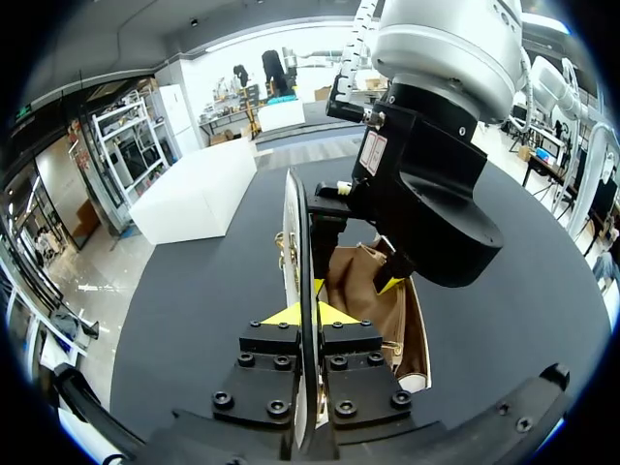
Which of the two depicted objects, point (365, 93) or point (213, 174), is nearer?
point (213, 174)

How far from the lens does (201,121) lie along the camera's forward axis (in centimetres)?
428.3

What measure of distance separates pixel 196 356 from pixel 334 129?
1240 mm

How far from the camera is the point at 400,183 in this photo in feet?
0.306

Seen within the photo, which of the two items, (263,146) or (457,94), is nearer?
(457,94)

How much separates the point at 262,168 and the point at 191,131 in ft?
15.604

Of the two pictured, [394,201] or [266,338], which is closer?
[266,338]

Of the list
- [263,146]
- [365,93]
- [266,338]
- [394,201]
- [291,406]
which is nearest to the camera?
[291,406]

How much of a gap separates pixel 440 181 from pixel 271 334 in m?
0.116

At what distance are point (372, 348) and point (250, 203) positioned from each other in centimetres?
57.5

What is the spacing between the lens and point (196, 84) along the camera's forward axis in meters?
3.786

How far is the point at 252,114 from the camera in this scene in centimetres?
437.7

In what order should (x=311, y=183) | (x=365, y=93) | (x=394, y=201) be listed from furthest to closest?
1. (x=365, y=93)
2. (x=311, y=183)
3. (x=394, y=201)

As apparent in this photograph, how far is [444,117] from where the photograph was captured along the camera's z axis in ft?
0.254

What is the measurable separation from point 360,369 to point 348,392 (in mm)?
13

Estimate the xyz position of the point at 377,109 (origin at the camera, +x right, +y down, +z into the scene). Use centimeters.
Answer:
(4.4, -7.9, 11.3)

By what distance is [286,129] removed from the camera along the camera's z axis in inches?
50.90

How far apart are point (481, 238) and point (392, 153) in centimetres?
6.5

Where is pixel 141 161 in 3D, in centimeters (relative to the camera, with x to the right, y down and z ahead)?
(-311.3, -128.9, 269.1)

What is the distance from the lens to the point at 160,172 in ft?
10.358

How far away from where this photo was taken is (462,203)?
9.0 centimetres

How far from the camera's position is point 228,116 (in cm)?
448.2

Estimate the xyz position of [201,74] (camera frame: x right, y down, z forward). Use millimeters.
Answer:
(-2829, -4116, 3640)
